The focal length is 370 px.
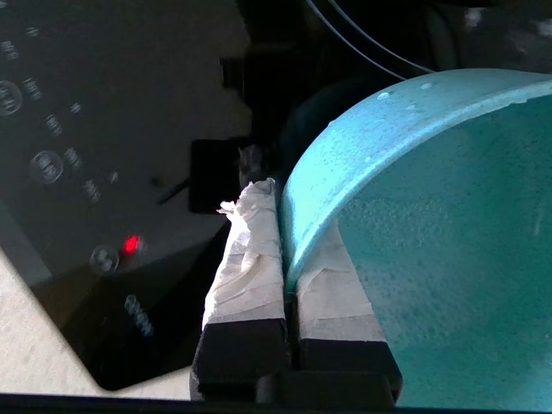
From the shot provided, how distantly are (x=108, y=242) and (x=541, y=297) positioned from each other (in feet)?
0.649

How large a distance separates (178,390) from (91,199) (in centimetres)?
11.2

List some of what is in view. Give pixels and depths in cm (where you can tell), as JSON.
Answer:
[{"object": "black cooktop", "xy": [102, 115], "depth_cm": 16.0}, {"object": "teal bowl", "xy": [447, 230]}]

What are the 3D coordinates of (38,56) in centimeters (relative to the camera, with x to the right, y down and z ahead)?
(-10.0, -6.4, 14.9)

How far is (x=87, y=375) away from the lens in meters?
0.190

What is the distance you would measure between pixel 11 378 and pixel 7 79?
0.157 m

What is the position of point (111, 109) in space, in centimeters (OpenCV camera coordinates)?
(-7.3, -4.3, 16.0)

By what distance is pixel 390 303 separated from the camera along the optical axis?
0.186 m

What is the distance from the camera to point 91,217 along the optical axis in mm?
169

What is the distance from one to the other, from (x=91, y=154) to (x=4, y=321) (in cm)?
10.1

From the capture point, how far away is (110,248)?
0.174 meters

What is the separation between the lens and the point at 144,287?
0.182 metres

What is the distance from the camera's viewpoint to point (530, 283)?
0.578 feet

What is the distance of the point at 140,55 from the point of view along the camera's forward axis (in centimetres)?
15.7

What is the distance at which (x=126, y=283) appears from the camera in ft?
0.589
